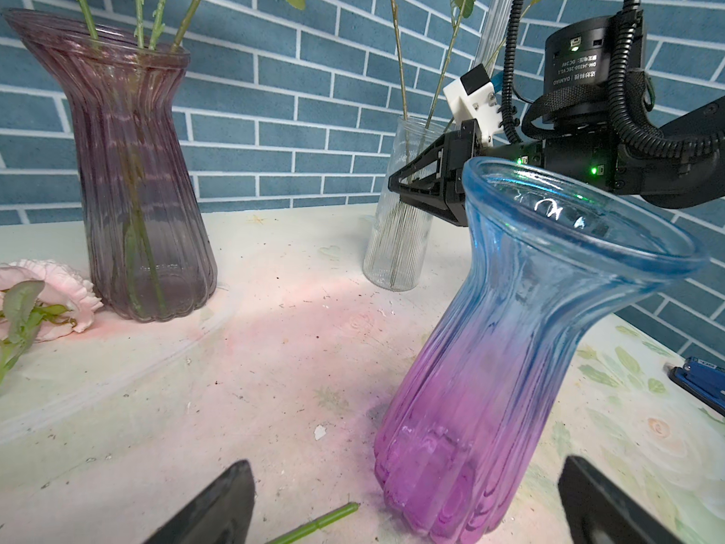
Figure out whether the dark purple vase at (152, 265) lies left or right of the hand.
left
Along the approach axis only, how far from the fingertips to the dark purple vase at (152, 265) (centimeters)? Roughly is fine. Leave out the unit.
20
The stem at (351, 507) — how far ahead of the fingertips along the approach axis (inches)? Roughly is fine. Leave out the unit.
3
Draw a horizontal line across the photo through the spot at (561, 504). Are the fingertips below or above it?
above
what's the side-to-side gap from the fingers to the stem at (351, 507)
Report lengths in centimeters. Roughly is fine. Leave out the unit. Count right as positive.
-4
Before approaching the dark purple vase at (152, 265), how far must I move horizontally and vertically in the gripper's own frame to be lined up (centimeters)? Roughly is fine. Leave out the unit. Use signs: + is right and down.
-23, 3
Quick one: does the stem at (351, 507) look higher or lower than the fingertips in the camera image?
lower
